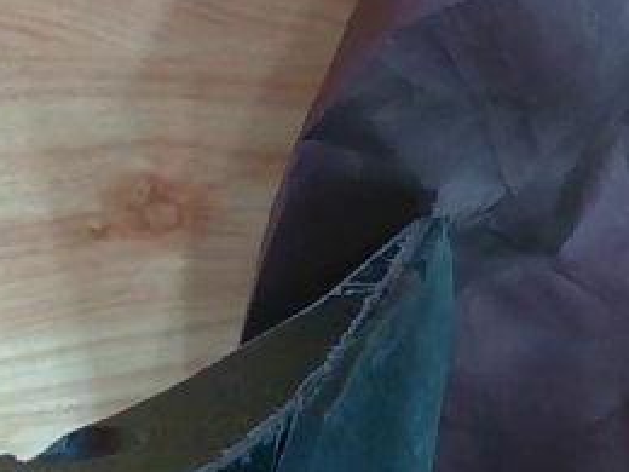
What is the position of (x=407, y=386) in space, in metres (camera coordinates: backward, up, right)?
(-0.115, -0.016, 0.010)

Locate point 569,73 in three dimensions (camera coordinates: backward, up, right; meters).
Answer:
(-0.148, 0.023, 0.037)

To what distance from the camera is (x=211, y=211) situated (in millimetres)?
175

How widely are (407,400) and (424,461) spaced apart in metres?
0.015

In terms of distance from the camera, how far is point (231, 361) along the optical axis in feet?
0.327

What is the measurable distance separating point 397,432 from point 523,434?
0.227 ft

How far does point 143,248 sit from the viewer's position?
17.3cm

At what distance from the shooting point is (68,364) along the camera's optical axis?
0.578ft

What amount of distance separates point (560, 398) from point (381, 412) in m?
0.078

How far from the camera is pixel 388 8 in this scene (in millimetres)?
140

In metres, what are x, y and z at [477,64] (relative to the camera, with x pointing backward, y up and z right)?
(-0.145, 0.024, 0.023)

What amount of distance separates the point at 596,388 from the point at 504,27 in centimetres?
6.5

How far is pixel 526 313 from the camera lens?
0.560ft

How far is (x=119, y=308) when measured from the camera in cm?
17.6

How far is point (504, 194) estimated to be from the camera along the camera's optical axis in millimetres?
161

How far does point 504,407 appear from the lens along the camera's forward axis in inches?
6.77
